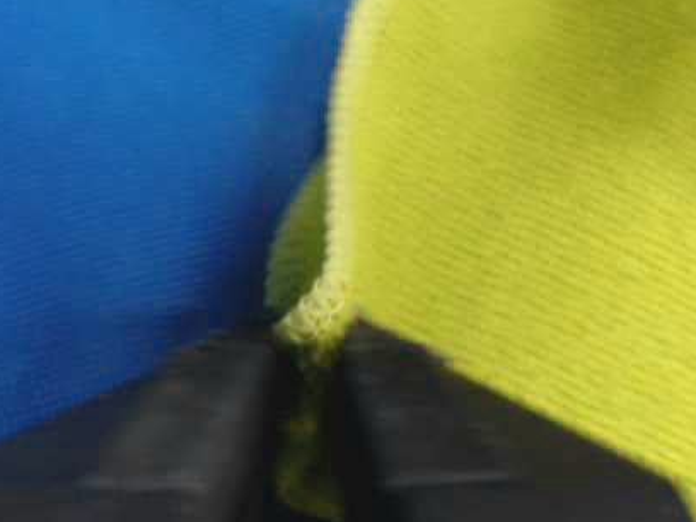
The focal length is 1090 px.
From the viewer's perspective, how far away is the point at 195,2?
0.183 metres

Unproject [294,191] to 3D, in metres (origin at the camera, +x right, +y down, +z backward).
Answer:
(-0.008, -0.011, -0.168)

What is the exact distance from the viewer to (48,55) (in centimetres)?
17.7

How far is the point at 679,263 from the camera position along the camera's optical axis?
170 millimetres

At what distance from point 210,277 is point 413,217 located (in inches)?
1.34

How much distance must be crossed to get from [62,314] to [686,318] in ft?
0.308

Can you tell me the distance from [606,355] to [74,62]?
9.7 cm

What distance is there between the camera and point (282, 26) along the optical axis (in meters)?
0.182

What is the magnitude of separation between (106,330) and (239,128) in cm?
4.0

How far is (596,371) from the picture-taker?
0.165m

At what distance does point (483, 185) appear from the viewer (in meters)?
0.174

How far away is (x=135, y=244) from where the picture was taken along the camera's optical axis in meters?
0.163

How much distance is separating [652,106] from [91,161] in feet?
0.294

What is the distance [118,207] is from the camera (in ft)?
0.545

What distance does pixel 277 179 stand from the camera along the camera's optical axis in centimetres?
16.9

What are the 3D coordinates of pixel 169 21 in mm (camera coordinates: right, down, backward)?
(-30, -40, -181)

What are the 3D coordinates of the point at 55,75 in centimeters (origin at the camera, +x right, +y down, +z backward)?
(-4.7, -3.0, -17.5)

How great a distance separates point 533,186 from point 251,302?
48mm
